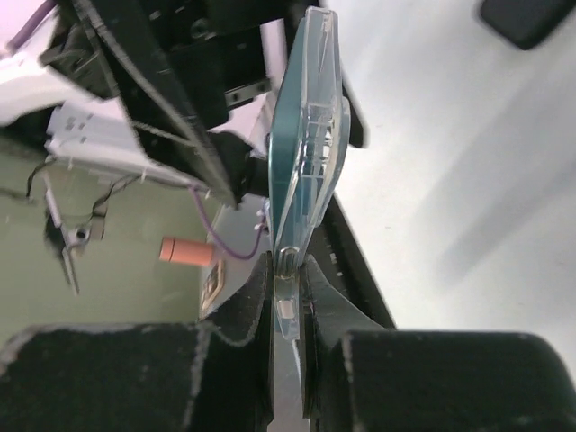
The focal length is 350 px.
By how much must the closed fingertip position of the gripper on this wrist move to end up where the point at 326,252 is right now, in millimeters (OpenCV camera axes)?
(43, 25, 281)

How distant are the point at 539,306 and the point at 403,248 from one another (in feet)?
0.404

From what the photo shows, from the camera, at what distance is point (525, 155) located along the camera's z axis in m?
0.230

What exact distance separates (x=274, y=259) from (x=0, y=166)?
38.03 inches

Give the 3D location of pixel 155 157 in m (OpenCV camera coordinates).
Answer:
(-0.079, -0.035, 0.203)

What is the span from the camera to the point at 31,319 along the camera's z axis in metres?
1.415

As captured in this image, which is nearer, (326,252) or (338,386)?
(338,386)

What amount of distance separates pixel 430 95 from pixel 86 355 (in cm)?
35.0

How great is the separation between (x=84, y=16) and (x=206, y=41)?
0.065 metres

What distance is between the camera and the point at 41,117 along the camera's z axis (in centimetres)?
44.3

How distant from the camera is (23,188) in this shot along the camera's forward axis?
85.7 cm

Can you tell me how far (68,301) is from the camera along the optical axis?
142.5 cm

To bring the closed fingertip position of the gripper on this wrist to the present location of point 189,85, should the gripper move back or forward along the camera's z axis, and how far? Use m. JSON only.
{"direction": "forward", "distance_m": 0.054}

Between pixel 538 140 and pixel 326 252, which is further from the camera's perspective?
pixel 326 252

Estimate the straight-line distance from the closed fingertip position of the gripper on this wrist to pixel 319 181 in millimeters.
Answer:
52

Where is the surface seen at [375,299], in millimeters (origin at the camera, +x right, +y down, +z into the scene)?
(81, 78, 340)

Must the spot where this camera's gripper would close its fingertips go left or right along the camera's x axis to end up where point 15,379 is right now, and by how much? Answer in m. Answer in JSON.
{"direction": "left", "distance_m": 0.024}

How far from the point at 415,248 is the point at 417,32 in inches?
8.96

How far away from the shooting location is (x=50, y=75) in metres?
0.312

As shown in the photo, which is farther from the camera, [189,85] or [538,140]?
[538,140]

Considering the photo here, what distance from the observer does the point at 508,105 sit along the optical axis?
0.816ft

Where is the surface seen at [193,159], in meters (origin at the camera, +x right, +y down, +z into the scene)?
(-0.050, -0.030, 0.179)

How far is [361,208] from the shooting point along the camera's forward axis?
15.30 inches

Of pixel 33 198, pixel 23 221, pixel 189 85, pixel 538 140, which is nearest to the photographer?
pixel 189 85

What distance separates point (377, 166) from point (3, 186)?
908mm

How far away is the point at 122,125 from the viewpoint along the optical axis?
48.9 cm

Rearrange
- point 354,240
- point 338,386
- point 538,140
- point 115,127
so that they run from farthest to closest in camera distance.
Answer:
point 115,127
point 354,240
point 538,140
point 338,386
